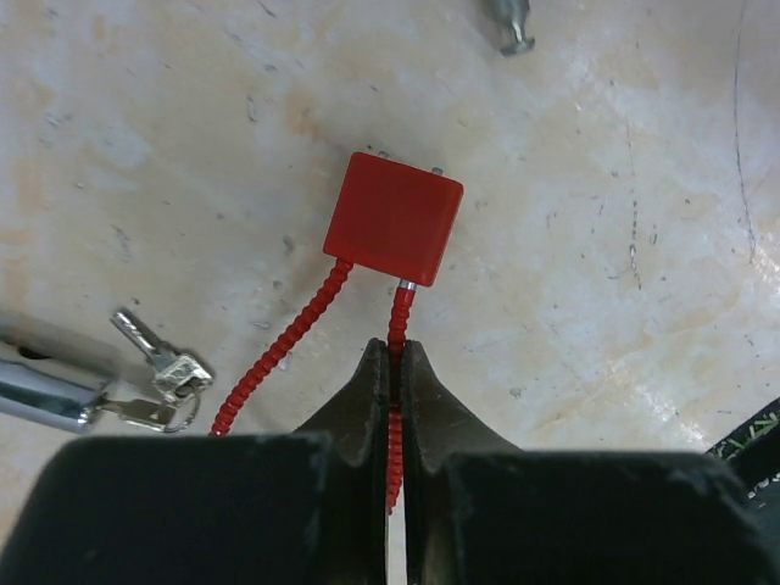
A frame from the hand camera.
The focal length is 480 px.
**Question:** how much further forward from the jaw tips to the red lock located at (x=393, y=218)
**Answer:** 1.7 centimetres.

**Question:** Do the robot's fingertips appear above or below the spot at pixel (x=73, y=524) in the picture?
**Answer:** Above.

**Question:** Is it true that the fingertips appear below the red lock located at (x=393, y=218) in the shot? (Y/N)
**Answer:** Y.

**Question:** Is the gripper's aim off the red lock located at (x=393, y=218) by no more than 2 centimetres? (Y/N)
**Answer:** N.

